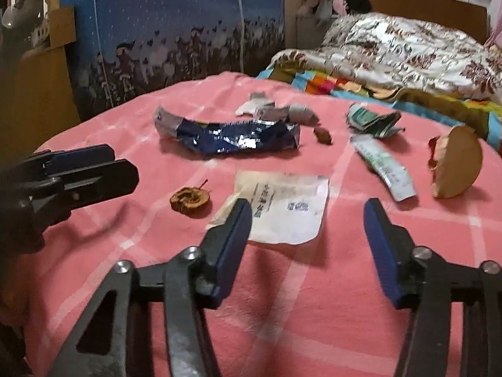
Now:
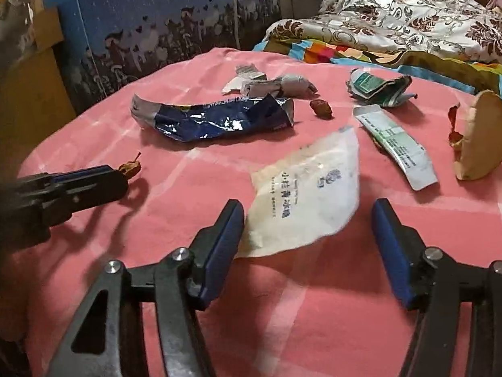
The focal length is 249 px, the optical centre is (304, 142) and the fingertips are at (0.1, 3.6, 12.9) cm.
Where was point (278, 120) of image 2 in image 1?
[286, 142]
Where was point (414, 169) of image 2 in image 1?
[397, 184]
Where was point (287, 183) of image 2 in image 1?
[294, 189]
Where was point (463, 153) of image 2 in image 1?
[437, 175]
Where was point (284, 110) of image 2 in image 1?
[292, 134]
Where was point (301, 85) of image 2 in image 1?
[306, 114]
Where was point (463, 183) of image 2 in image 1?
[438, 199]
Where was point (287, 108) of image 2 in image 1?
[295, 133]
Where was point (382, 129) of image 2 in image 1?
[373, 154]
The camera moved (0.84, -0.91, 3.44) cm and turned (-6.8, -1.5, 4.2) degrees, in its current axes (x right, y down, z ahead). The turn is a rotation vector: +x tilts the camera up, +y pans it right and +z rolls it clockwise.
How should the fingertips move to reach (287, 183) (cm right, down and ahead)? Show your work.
In image 1: (294, 189)
Lens distortion: small
Corrected for the turn = (294, 189) rotated by (6.8, 1.5, -4.2) degrees = (303, 159)
Shift in y = 159 - 183 = -24 px
Pixels from centre = 159 - 142 = 17 px
Depth = (focal length × move down - pixels from centre × move ahead) / shift = (249 × (-0.91) - 17 × 3.44) / (-24) = (-226.59 - 58.48) / (-24) = -285.07 / (-24) = 11.9 cm
Right of the camera = (x - centre x) × depth / focal length = (287 - 304) × 11.9 / 249 = -0.8 cm
Down from the camera = (y - centre y) × depth / focal length = (183 - 142) × 11.9 / 249 = 2.0 cm
Offset = (right, down, depth) - fingertips = (-0.8, 2.0, 11.9) - (0.1, 3.6, 12.9) = (-0.9, -1.6, -1.0) cm
Is that point where the fingertips would close? no
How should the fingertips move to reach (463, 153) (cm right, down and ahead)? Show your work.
In image 1: (437, 175)
Lens distortion: too large to triangulate
Depth by eye ≈ 11.9 cm
Right of the camera ≈ 8.9 cm
Down from the camera ≈ 0.6 cm
Offset = (right, down, depth) - fingertips = (8.9, 0.6, 11.9) - (0.1, 3.6, 12.9) = (8.8, -3.0, -1.0) cm
Is that point where the fingertips would close? no
